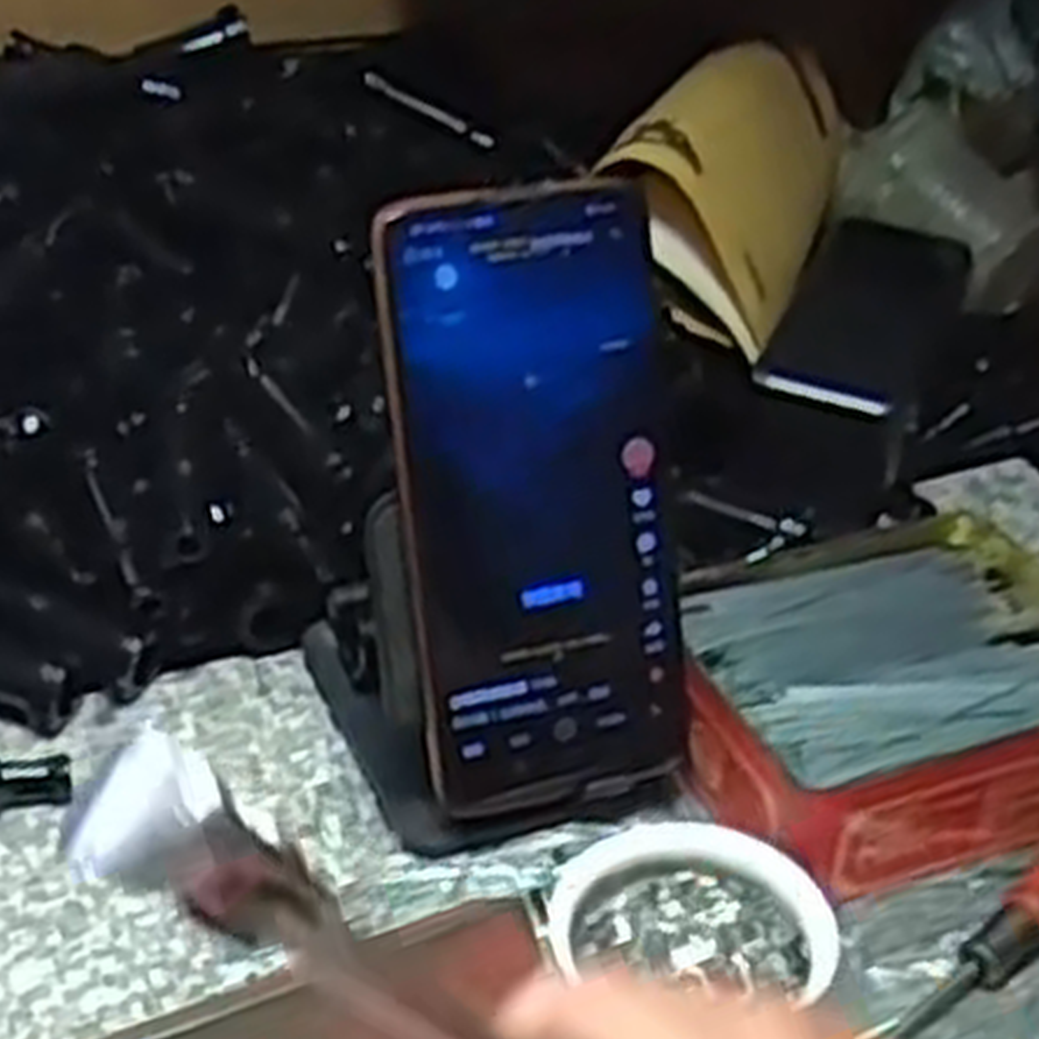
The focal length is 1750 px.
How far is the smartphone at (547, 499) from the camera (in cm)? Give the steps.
Edge pixels: (510, 187), (572, 803)
Physical span parallel to the image plane ≈ 16.8 cm
Span in pixels = √((572 − 510)² + (803 − 187)²) = 619 px
Distance from the camera = focal length × physical span / span in pixels = 1750 × 16.8 / 619 = 47.5 cm
